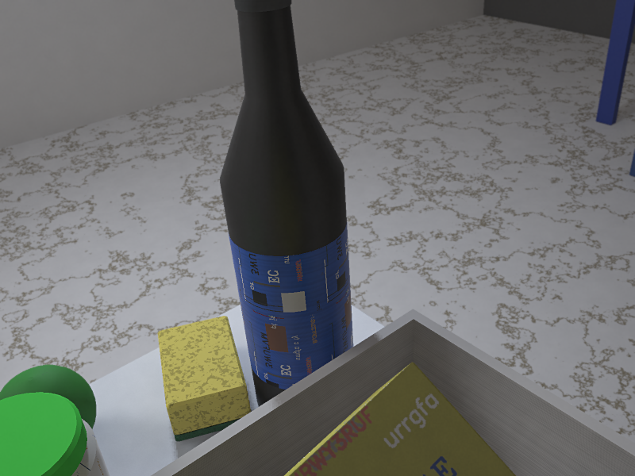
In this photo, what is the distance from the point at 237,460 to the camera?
367 millimetres

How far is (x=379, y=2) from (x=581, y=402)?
2943 mm

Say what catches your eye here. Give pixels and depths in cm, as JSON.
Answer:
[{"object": "sponge", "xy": [202, 378], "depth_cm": 45.2}]

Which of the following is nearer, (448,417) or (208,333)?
(448,417)

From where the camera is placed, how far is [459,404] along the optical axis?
42.8 cm

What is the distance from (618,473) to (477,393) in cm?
9.4

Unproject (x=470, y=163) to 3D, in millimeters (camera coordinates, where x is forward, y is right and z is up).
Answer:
(2376, 575, 282)

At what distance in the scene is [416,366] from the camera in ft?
0.78

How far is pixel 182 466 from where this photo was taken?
34.0 centimetres

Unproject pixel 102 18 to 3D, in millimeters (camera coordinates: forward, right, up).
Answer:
(2858, -972, 994)

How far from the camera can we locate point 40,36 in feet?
8.98

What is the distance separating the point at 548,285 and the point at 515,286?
0.09 meters

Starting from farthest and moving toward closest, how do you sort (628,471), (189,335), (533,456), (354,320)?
(354,320) → (189,335) → (533,456) → (628,471)

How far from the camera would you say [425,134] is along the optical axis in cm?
263.2

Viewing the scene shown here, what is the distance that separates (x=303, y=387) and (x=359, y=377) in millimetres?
48

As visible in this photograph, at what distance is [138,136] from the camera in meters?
2.83

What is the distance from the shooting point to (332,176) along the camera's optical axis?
1.201ft

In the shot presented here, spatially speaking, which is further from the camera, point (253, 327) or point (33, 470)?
point (253, 327)
